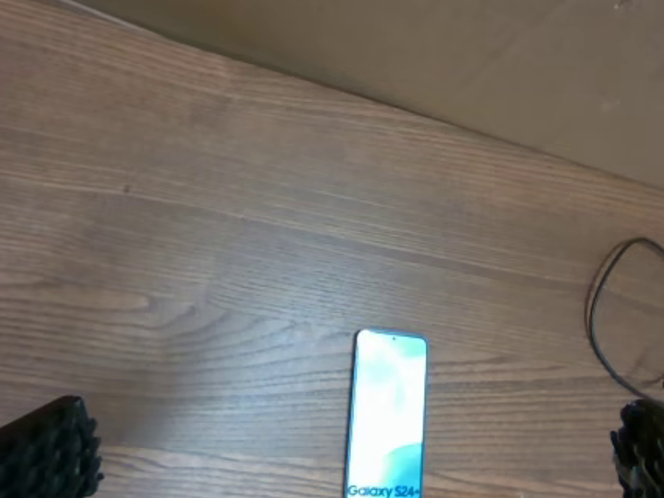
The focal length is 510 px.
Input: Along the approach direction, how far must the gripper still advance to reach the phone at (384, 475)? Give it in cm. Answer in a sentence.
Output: To be level with the phone at (384, 475), the gripper must still advance 25.7 centimetres.
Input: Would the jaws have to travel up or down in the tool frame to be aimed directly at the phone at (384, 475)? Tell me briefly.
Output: Shift down.
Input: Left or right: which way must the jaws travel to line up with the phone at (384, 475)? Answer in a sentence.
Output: Relative to my fingers, the phone at (384, 475) is on my right.
